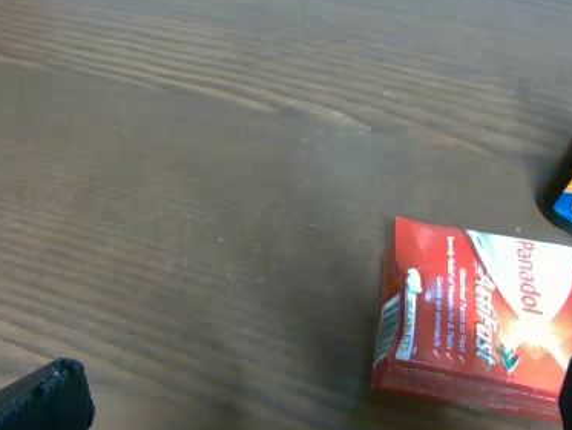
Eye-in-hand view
**Question:** left or right for the red box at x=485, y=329
**Answer:** right

**Question:** How far does the TCP still need to travel forward to reach the level of the red box?
**Answer:** 8.3 centimeters

